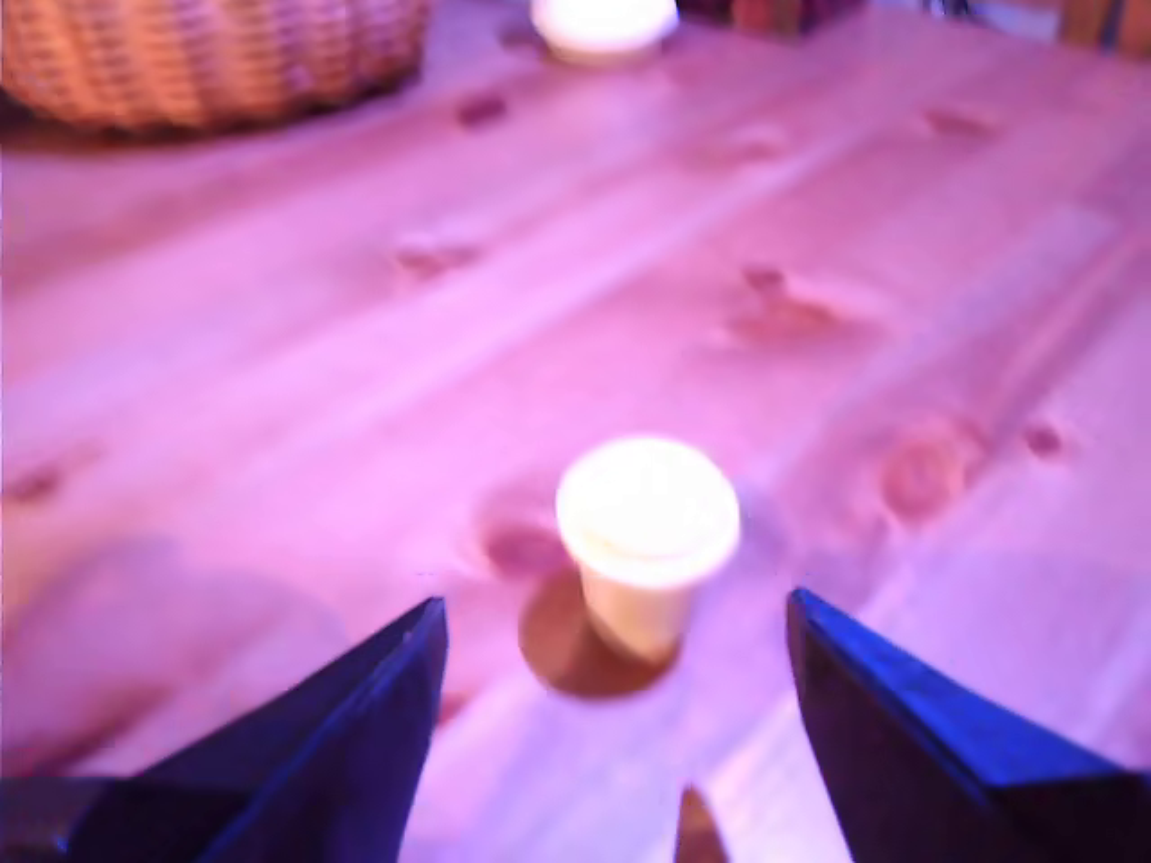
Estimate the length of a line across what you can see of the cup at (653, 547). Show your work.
Actual size ≈ 3.4 cm
Edge pixels: (558, 492), (707, 579)
Apparent size = √((707 - 558)² + (579 - 492)²) = 173 px
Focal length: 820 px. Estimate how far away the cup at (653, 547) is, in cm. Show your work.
Depth = focal length · actual size / apparent size = 820 · 3.4 / 173 = 16.1 cm
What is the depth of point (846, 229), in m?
0.321
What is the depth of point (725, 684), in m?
0.178
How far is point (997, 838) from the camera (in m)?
0.074
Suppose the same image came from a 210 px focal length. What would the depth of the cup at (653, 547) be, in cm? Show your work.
Depth = focal length · actual size / apparent size = 210 · 3.4 / 173 = 4.1 cm
